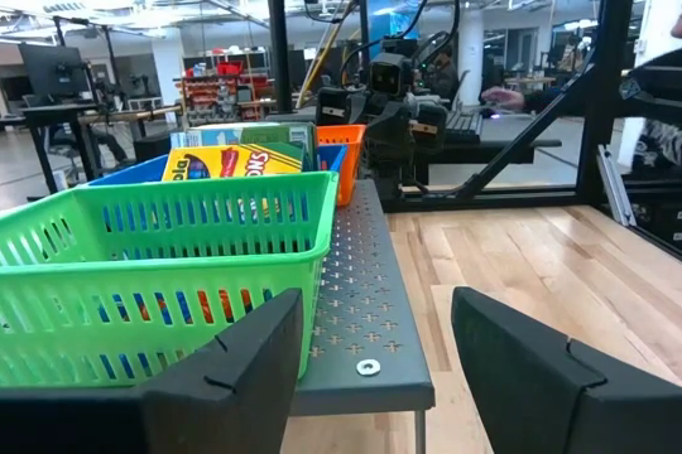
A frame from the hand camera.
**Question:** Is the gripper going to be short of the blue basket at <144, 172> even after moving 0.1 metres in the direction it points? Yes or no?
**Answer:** Yes.

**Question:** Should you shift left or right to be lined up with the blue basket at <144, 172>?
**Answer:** Left.

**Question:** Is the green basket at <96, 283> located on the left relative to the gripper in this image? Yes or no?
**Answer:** Yes.

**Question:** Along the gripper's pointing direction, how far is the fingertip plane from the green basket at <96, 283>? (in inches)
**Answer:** 0.9 inches.

